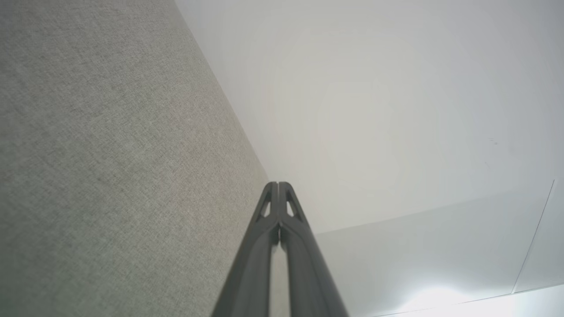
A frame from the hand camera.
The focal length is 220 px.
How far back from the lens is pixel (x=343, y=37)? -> about 0.490 m
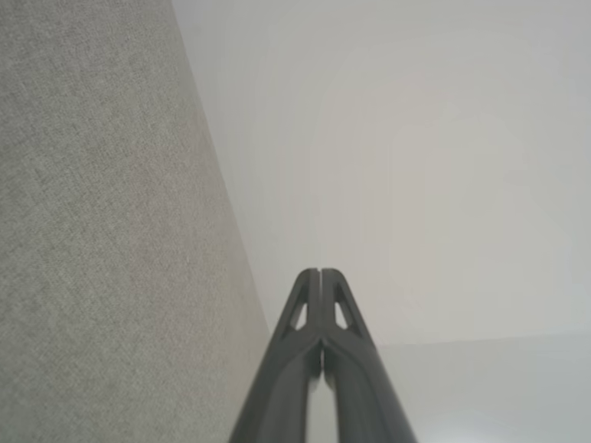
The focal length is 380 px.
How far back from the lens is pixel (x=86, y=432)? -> about 0.182 m
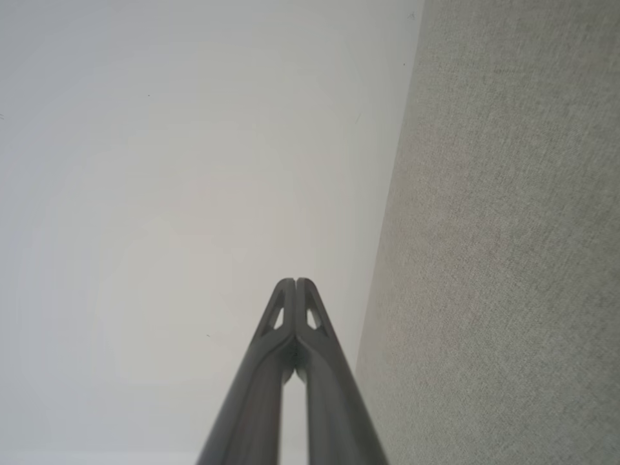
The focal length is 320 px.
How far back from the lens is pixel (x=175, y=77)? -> about 0.476 m
